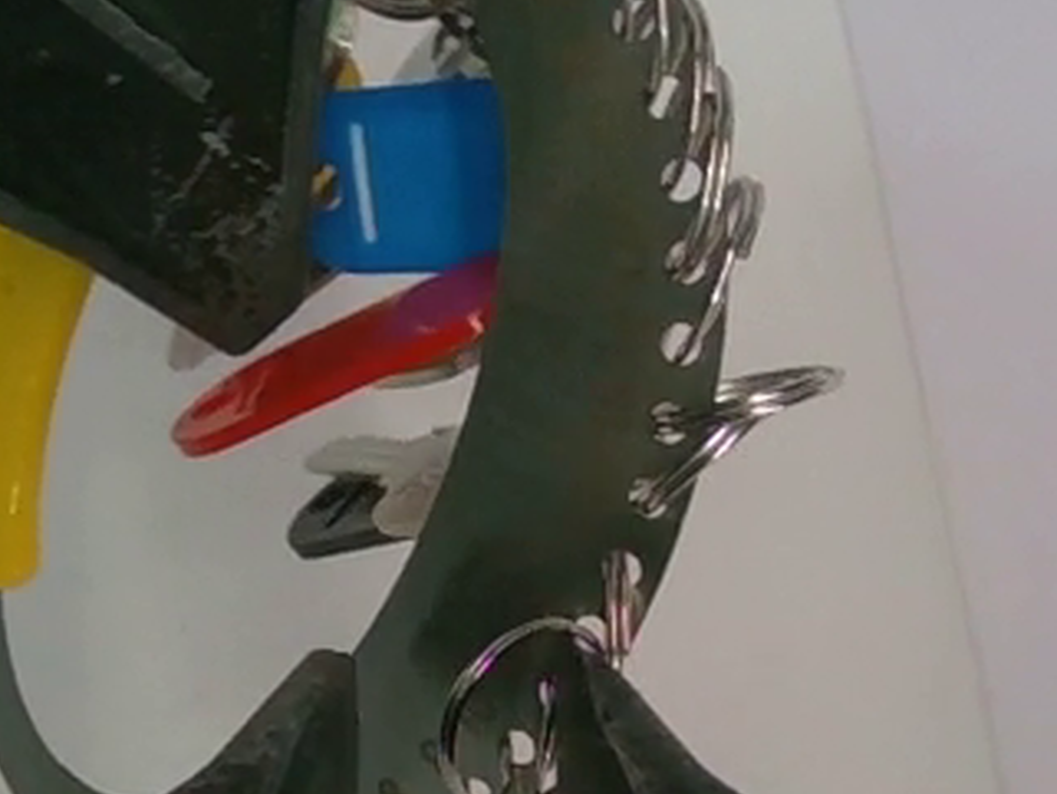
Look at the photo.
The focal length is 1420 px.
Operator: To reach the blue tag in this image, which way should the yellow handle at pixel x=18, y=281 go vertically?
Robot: up
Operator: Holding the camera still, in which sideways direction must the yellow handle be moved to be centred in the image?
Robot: right
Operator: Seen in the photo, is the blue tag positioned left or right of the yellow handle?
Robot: right
